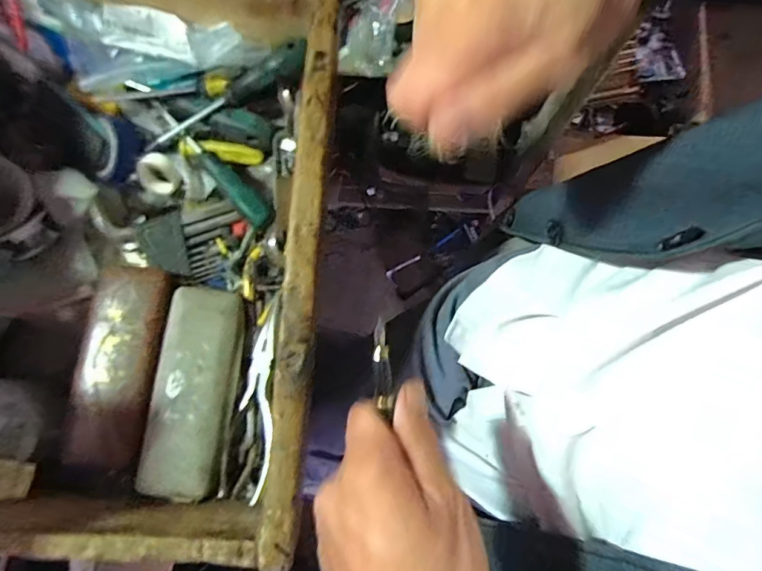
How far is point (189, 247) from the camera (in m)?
0.39
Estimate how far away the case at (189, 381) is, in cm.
35.0
